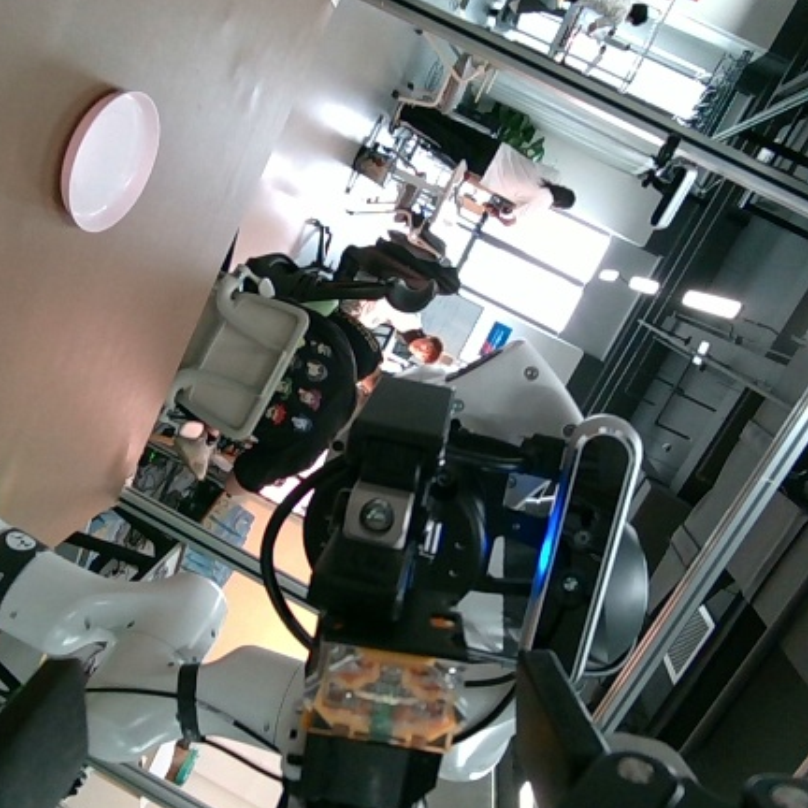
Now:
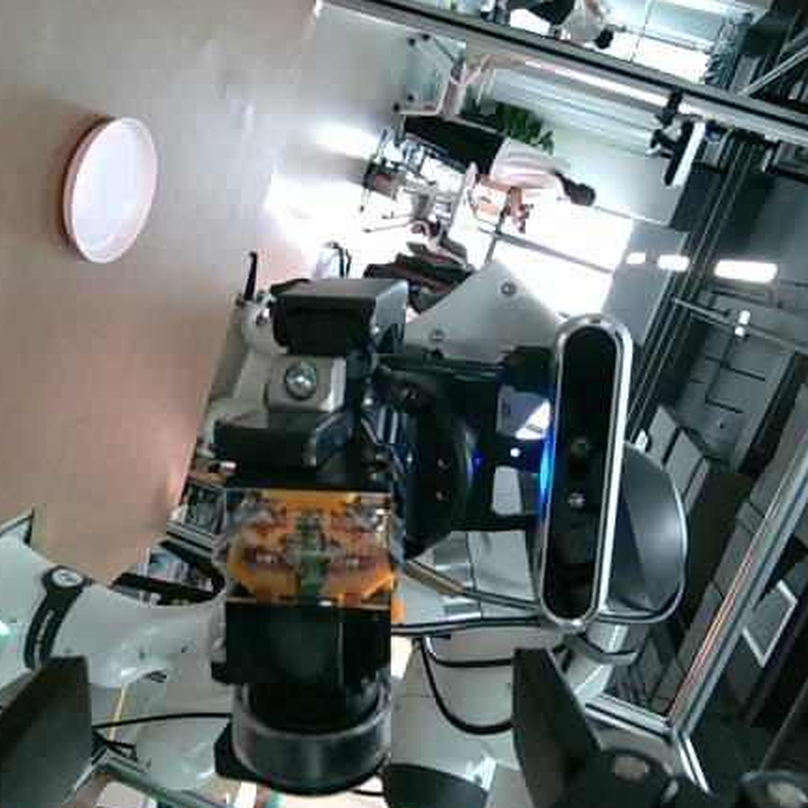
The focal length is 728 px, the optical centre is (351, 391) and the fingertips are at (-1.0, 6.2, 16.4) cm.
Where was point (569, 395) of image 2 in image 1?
[579, 495]
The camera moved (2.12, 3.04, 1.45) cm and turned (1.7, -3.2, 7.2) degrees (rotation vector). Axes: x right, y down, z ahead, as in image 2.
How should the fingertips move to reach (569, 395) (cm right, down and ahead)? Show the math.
Same point in image 1: (579, 495)
Lens distortion: small
With the camera's turn undone = (579, 495) rotated by (-1.7, 3.2, -7.2) degrees = (638, 487)
Parallax in y = 487 - 395 = 92 px
Pixels from centre = 487 - 391 = 96 px
Depth = (focal length × move down - pixels from centre × move ahead) / parallax = (728 × 3.04 - 96 × 1.45) / 92 = (2213.12 - 139.2) / 92 = 2073.92 / 92 = 22.5 cm
Right of the camera = (x - centre x) × depth / focal length = (569 - 351) × 22.5 / 728 = 6.7 cm
Down from the camera = (y - centre y) × depth / focal length = (395 - 391) × 22.5 / 728 = 0.1 cm
Offset = (right, down, depth) - fingertips = (6.7, 0.1, 22.5) - (-1.0, 6.2, 16.4) = (7.7, -6.1, 6.1) cm
Would closing now pinch that exact spot? no
